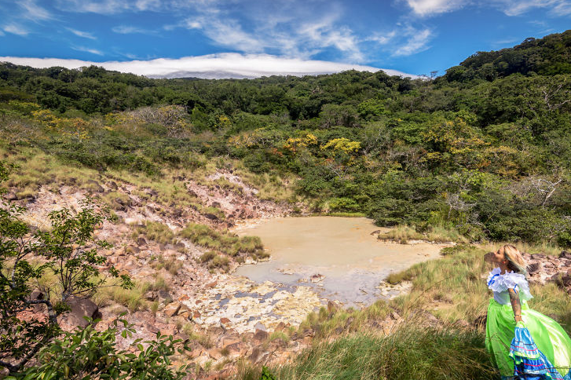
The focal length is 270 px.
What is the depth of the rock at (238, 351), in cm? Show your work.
Opposite edges: (227, 350), (248, 346)
Physical size ≈ 35.1 cm
Apparent size = √((248 - 227)² + (350 - 346)²) = 21 px
Depth = focal length · physical size / apparent size = 270 · 35.1 / 21 = 451.3 cm
